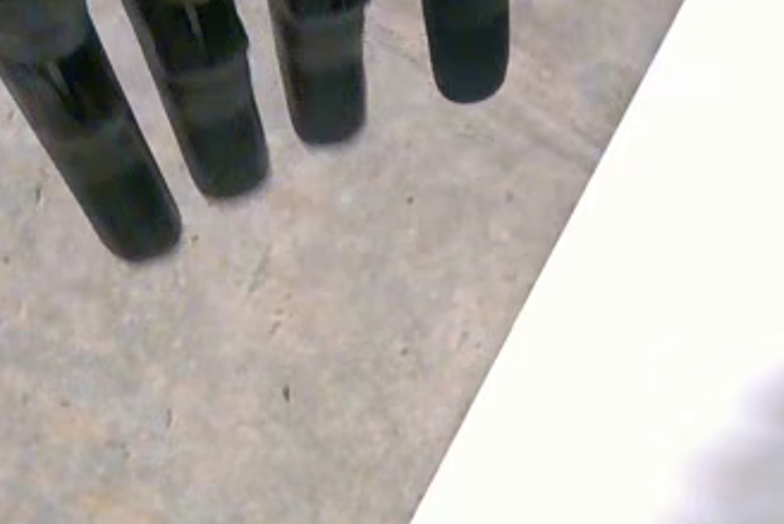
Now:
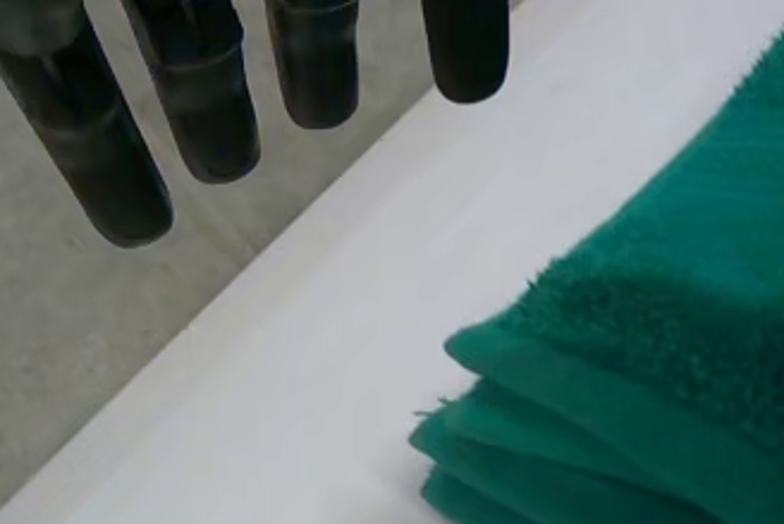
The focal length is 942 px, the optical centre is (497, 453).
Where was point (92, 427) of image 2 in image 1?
[487, 393]
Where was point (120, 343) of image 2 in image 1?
[488, 295]
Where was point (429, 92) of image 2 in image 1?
out of view
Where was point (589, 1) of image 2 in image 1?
out of view
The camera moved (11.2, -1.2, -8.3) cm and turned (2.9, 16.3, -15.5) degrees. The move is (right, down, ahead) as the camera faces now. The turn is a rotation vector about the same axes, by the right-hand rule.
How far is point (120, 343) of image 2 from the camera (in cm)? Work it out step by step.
Same point in image 1: (488, 295)
Lens distortion: small
With the camera's turn undone = (488, 295) rotated by (-2.9, -16.3, 15.5) degrees = (255, 305)
Disparity in x = 255 - 120 = 135 px
Pixels from centre = 255 - 497 = -242 px
Depth = (focal length * move right - pixels from centre * move ahead) / disparity = (942 * 11.2 - (-242) * (-8.3)) / 135 = (10550.4 - 2008.6) / 135 = 8541.8 / 135 = 63.3 cm
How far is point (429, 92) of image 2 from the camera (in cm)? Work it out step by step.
Same point in image 1: out of view, so can't triangulate
Depth ≈ 67.6 cm
